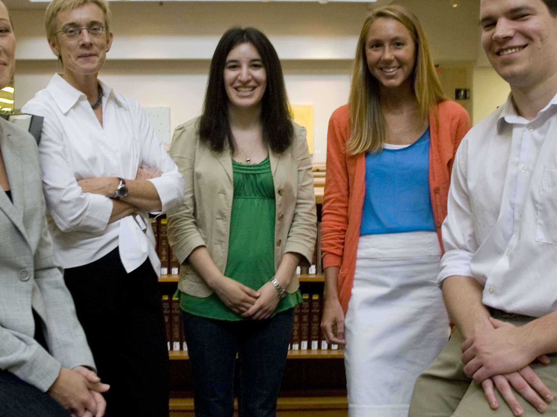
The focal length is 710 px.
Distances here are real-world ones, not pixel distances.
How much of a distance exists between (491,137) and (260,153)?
0.78m

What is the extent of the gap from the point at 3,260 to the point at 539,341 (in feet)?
3.89

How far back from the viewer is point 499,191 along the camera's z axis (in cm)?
170

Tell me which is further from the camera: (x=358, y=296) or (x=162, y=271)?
(x=162, y=271)

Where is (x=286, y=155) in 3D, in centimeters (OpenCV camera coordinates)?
(3, -17, 230)

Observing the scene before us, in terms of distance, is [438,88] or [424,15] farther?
[424,15]

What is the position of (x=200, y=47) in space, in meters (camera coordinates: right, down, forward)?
(-0.93, -1.93, 8.49)

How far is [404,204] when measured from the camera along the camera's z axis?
6.91 feet

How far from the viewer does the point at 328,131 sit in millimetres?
2237

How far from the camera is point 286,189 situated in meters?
2.28

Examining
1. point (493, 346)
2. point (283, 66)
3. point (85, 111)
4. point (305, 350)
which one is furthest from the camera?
point (283, 66)

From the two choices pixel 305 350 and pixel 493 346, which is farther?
pixel 305 350

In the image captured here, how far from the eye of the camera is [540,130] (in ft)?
5.41

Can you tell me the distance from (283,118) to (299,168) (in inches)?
7.0

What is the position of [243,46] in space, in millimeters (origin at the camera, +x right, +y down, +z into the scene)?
(-111, -512, 2236)

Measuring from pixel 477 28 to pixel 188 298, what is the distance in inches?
335

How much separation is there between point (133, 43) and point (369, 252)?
6912mm

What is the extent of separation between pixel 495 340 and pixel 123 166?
1.14m

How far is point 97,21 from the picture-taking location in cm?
200

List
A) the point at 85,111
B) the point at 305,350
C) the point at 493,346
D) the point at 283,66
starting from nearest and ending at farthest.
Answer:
the point at 493,346 < the point at 85,111 < the point at 305,350 < the point at 283,66

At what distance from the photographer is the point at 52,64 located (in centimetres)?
863

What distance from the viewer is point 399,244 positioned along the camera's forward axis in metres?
2.09

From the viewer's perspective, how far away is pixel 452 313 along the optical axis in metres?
1.76
